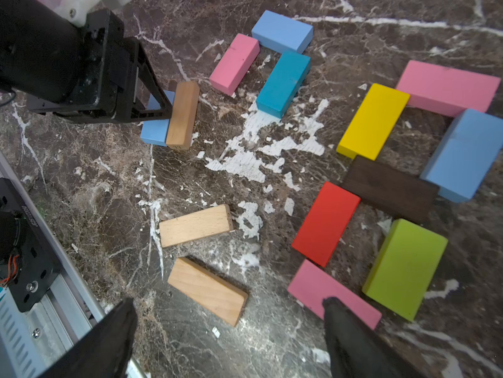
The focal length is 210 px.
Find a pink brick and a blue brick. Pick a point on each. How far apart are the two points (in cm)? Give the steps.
Pink brick: pixel (234, 64), depth ≈ 23.6 cm
Blue brick: pixel (283, 31), depth ≈ 22.6 cm
Gap in the image plane ≈ 5.9 cm
Depth gap = 23.6 − 22.6 = 1.0 cm
Total distance = √(gap in the image plane² + depth gap²) = √(5.9² + 1.0²) = 6.0 cm
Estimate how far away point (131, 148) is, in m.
0.276
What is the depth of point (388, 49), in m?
0.203
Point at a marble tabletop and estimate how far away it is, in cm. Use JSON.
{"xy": [92, 196], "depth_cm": 27.9}
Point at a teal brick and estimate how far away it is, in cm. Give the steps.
Position in the image: (283, 83)
Opposite edges: (267, 112), (300, 54)
Size in pixels = √((300 − 267)² + (112 − 54)²) = 67 px
Actual size ≈ 6.4 cm
Distance from the camera = focal length × actual size ÷ size in pixels = 210 × 6.4 ÷ 67 = 20.1 cm
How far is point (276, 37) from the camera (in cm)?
22.7
